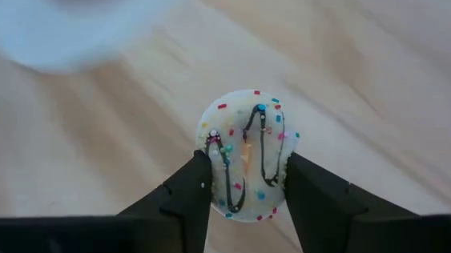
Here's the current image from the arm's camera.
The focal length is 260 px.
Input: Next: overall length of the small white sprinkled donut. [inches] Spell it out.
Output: two inches
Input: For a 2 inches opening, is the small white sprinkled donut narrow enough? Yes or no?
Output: yes
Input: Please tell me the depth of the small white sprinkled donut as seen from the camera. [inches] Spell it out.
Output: four inches
